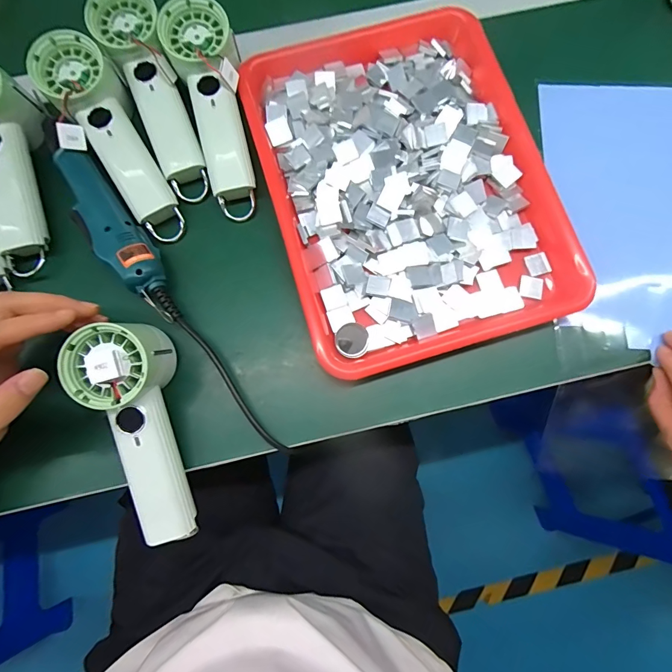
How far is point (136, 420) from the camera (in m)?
0.278
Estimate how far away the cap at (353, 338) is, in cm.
33.1
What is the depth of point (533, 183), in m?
0.344
